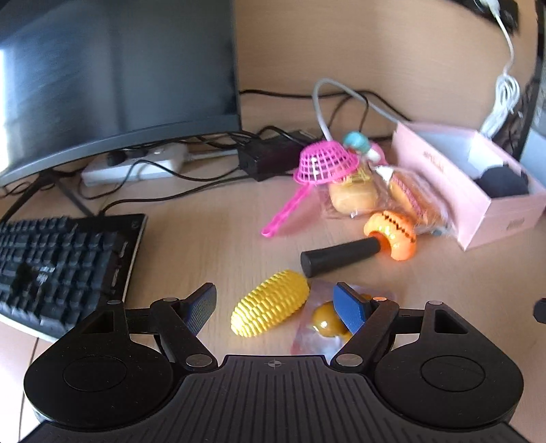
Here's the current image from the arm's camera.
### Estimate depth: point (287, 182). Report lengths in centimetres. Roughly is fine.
Point (287, 182) sits about 32 cm away.

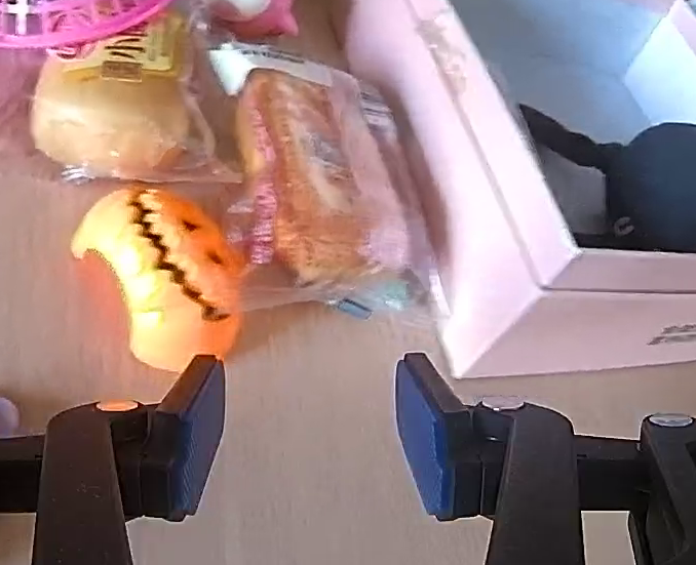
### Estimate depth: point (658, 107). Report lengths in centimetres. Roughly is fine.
Point (658, 107) sits about 40 cm away.

